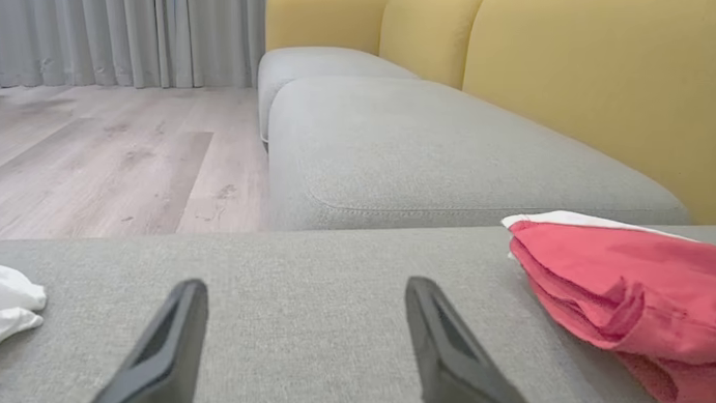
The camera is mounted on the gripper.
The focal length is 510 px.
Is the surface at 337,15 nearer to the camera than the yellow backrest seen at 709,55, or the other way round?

The yellow backrest seen at 709,55.

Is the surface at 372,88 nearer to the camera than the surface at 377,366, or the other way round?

The surface at 377,366.

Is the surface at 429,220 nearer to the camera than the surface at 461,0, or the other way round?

The surface at 429,220.

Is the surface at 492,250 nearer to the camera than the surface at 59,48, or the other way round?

The surface at 492,250.

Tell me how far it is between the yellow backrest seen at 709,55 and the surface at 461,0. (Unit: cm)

106.8 centimeters.

